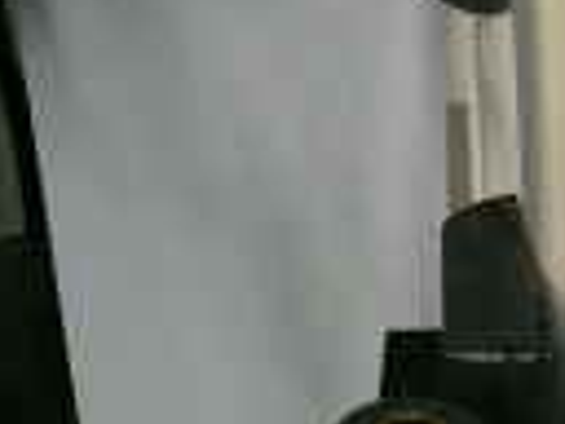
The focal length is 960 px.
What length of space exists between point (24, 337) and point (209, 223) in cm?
15.8

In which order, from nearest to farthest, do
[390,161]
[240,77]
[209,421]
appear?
[209,421] < [390,161] < [240,77]

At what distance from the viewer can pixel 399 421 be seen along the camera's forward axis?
0.070 metres

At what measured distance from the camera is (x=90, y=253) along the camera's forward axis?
0.257m

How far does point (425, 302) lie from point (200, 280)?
0.057 metres

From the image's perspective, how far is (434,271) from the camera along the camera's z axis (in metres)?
0.235

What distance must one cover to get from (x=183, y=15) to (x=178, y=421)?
0.136m

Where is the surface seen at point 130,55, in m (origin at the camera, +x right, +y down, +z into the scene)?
(-0.044, -0.047, 0.300)

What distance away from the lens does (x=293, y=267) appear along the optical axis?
24.3 cm

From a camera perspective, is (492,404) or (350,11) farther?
(350,11)

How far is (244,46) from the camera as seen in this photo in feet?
0.963

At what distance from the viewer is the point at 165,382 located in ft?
0.756

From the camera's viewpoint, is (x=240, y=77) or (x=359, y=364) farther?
(x=240, y=77)

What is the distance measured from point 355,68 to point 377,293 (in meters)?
0.078

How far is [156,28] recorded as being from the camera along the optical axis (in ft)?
0.999

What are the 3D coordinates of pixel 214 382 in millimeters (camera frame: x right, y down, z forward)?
(-15, 39, 228)

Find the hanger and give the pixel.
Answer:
(545, 24)

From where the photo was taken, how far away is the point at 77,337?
0.242 metres
